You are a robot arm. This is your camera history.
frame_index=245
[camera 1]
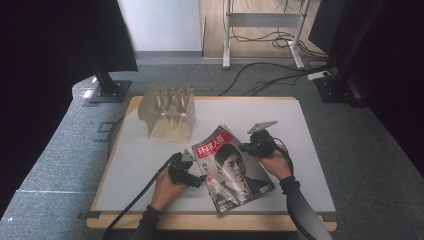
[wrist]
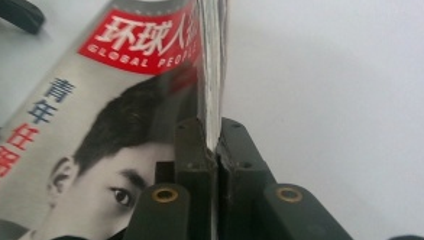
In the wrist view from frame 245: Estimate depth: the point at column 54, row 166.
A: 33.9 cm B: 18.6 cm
B
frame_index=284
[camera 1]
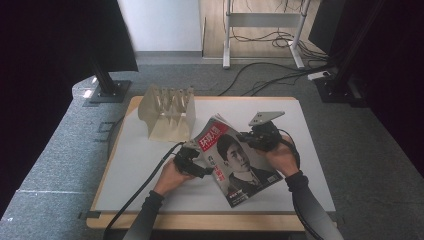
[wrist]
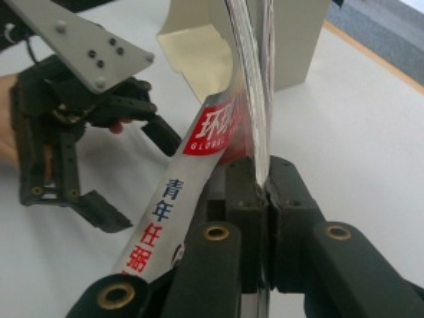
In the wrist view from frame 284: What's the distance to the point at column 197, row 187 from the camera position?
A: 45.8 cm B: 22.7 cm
B
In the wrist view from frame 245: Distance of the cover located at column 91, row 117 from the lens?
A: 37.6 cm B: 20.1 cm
B
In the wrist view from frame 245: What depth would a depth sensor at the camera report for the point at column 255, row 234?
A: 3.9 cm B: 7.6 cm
B
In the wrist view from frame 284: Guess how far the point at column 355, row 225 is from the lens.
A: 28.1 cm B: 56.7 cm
A
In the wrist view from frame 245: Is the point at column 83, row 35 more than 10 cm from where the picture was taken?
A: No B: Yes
B
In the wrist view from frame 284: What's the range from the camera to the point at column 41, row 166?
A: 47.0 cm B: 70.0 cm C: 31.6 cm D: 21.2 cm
D
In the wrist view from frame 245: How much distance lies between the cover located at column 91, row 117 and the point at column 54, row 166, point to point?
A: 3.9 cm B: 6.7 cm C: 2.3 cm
A
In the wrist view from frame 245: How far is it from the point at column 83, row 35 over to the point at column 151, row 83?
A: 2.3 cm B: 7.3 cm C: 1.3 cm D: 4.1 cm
B
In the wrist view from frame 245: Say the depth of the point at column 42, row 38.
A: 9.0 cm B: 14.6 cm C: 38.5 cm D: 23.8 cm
D
